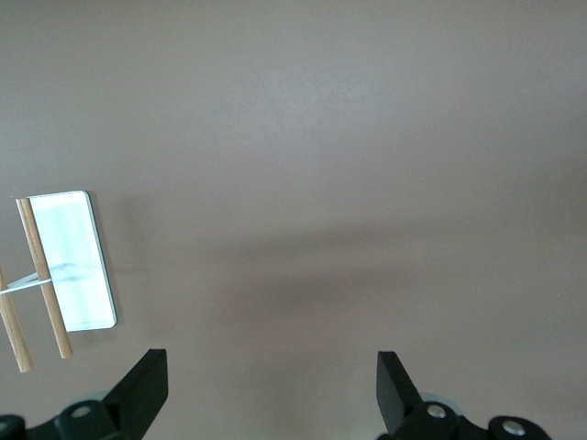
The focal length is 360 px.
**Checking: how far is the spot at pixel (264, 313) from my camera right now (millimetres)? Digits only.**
601

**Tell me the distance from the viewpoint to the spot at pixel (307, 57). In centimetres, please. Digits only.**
52.0

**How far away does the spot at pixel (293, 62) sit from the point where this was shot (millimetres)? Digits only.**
523

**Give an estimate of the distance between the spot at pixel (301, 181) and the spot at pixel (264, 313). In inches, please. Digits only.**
9.1

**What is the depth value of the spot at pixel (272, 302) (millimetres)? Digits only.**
597

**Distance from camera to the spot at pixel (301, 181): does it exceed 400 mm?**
Yes

